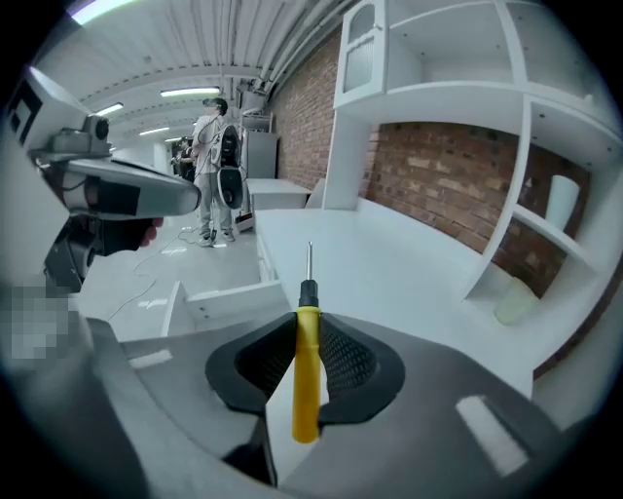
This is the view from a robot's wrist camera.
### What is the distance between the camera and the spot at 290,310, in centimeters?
approximately 37.0 centimeters

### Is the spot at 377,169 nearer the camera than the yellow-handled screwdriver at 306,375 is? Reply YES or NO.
NO

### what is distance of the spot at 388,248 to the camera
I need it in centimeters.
approximately 45.7 centimeters

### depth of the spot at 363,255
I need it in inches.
approximately 15.7 inches

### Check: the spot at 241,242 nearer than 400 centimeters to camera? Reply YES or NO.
YES

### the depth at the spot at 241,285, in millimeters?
approximately 1297 millimeters

